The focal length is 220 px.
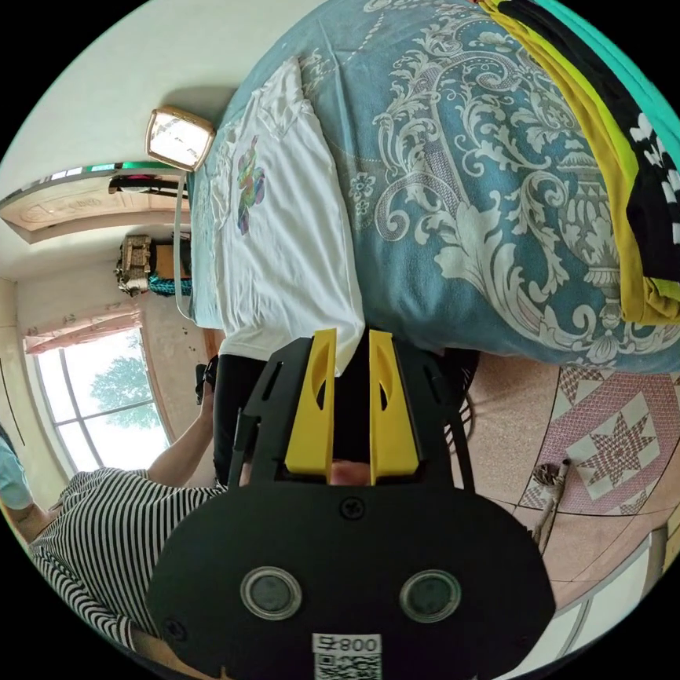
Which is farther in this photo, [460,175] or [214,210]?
[214,210]

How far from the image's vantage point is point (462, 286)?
169 mm

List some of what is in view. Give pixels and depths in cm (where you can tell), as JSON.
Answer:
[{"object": "blue blanket", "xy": [459, 191], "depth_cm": 15.4}, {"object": "stacked clothes", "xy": [625, 175]}]

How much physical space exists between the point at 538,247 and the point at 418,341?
5.96 inches

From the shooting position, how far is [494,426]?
656 mm

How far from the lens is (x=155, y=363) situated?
2676 mm

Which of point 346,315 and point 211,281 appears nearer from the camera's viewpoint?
point 346,315

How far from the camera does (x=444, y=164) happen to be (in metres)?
0.16

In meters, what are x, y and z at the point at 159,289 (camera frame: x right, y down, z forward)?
(-2.437, -0.667, 2.325)

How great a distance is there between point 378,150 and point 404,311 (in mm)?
204

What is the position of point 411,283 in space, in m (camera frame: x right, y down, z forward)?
(0.070, -0.056, 0.206)

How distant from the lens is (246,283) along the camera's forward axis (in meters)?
0.50

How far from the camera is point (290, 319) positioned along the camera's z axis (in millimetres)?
380

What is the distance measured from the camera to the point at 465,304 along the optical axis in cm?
17.1

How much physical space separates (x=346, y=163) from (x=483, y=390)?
79.2 centimetres

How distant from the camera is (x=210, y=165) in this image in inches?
29.57

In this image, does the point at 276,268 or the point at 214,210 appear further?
the point at 214,210

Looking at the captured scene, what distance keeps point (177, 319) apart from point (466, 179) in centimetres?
378.0
